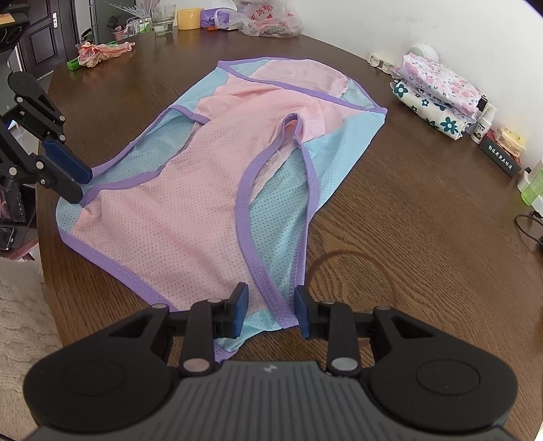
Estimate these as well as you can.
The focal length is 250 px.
Operator: How far is the surface at (253, 232) from me, looking through this camera, in centimeters? Just the number.
Robot: 19.8
Operator: How far is the surface at (474, 202) from me, looking through this camera, in centimeters? Just the number.
Robot: 26.8
Operator: How far is the surface at (386, 32) from me, looking through this camera, in centimeters? Just the number.
Robot: 47.8
Operator: How far is the surface at (224, 92) from me, looking through this camera, in centimeters? Just the number.
Robot: 30.6
Operator: How far is the surface at (339, 171) from me, looking through this camera, in centimeters? Just the number.
Robot: 24.3
